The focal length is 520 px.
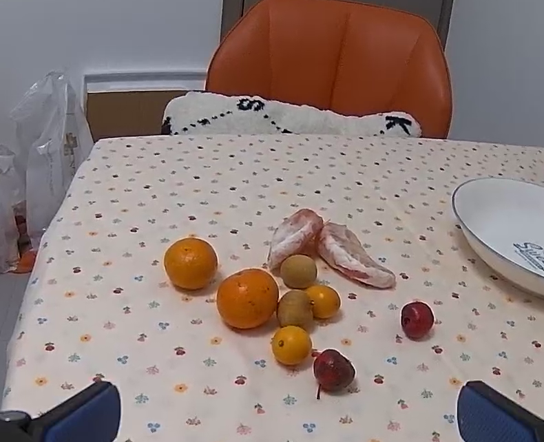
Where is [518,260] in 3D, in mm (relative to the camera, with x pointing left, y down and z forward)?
(-237, 35, 452)

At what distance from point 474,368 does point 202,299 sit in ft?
0.672

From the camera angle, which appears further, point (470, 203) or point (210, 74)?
point (210, 74)

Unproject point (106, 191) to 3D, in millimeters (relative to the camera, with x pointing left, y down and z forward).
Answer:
(171, -33, 513)

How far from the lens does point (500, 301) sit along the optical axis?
40.2 cm

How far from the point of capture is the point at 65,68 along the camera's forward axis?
1.707 m

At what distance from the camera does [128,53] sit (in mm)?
1742

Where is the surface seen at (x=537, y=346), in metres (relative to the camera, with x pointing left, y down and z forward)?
(-0.207, 0.095, 0.354)

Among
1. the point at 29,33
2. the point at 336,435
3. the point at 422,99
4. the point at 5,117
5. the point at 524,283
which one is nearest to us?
the point at 336,435

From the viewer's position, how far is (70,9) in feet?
5.282

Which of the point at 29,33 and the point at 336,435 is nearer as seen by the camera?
the point at 336,435

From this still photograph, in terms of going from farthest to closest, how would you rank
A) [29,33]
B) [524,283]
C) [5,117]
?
[5,117] > [29,33] > [524,283]

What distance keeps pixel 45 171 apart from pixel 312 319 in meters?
1.449

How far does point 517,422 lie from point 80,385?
0.266 meters

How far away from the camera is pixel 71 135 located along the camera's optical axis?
1.609 m

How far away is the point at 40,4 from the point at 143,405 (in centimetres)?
172.8

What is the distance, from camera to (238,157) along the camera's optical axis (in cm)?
61.3

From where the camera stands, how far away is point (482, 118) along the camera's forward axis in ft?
5.687

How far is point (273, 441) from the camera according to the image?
0.271 m

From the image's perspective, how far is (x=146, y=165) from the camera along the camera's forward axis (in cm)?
57.5

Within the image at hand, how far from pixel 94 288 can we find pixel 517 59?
159.0 centimetres

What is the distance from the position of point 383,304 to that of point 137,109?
5.084ft

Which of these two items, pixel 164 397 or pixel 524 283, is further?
pixel 524 283
